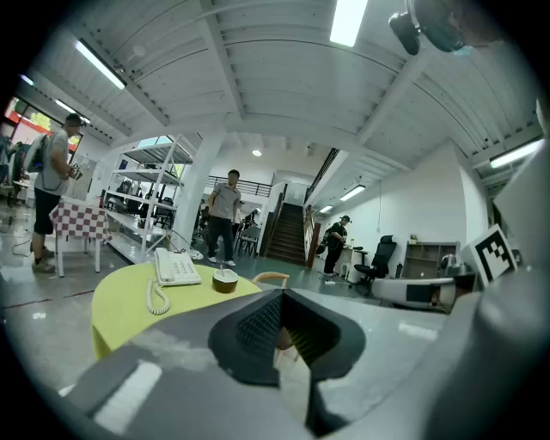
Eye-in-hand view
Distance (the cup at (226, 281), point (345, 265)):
3.15 metres
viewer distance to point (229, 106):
1.63 metres
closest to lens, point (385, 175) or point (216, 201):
point (216, 201)
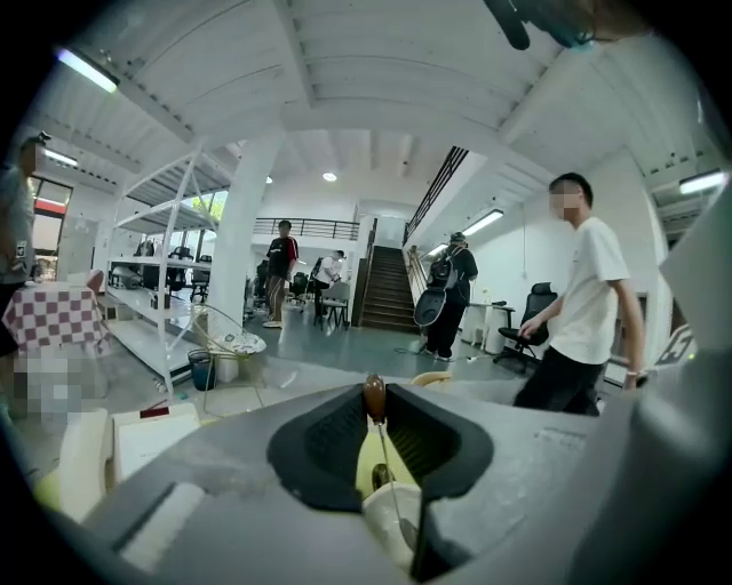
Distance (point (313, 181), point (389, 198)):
3.04 metres
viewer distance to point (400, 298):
3.82 metres
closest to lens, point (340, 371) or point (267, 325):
point (340, 371)
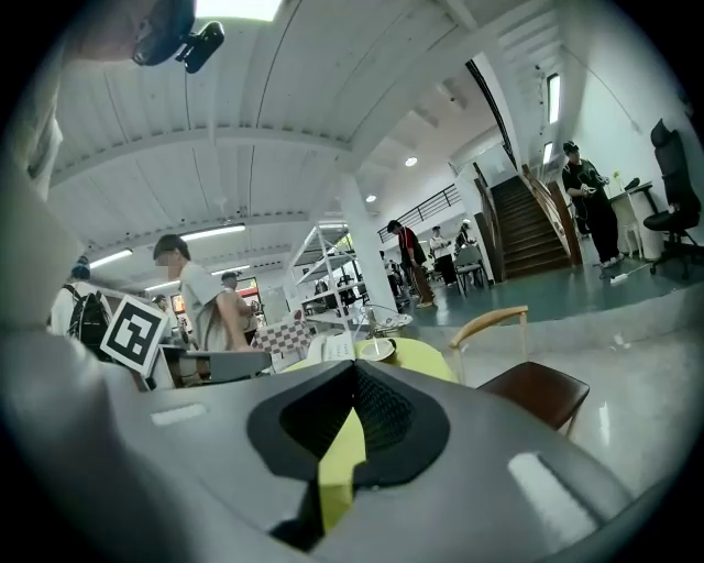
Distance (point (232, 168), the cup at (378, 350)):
2.55 metres
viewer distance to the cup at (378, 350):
0.42 metres
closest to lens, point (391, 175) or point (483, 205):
point (483, 205)
